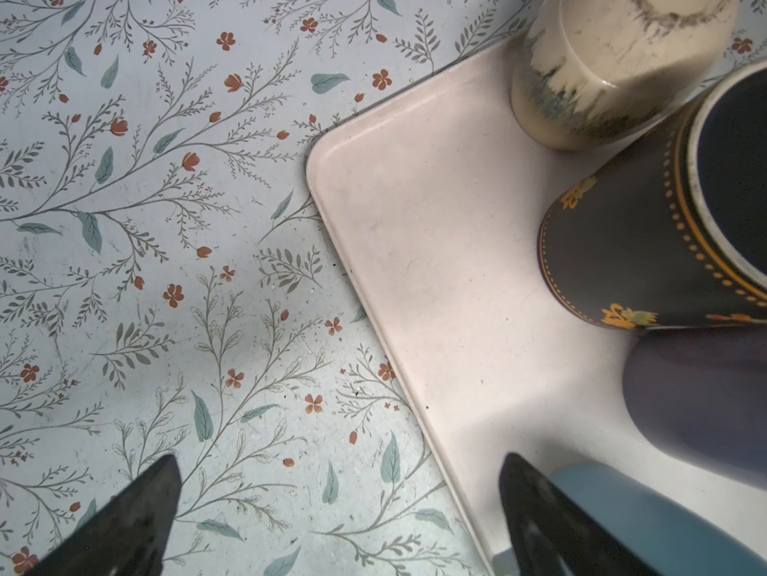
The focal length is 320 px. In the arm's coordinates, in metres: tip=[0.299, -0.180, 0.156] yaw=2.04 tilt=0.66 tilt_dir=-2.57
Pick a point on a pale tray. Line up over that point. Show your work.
Pale tray: pixel (435, 186)
Spot straight below the gripper: (353, 399)
Offset right in the image: about 0.066 m
Offset up in the image: about 0.149 m
Image right, in the arm's axes = (cos(yaw), sin(yaw)) = (cos(2.04), sin(2.04)) = (-0.452, 0.892)
Image up, in the arm's axes = (-sin(yaw), cos(yaw)) = (-0.892, -0.452)
Move = offset right * image right + offset up * image up = 0.066 * (-0.452, 0.892) + 0.149 * (-0.892, -0.452) = (-0.163, -0.008) m
New position = tip + move = (0.299, -0.180) + (-0.163, -0.008) = (0.136, -0.188) m
Length of the move = sqrt((-0.163)^2 + (-0.008)^2) = 0.163 m
Already lined up (within 0.02 m)? 0.163 >= 0.02, so no
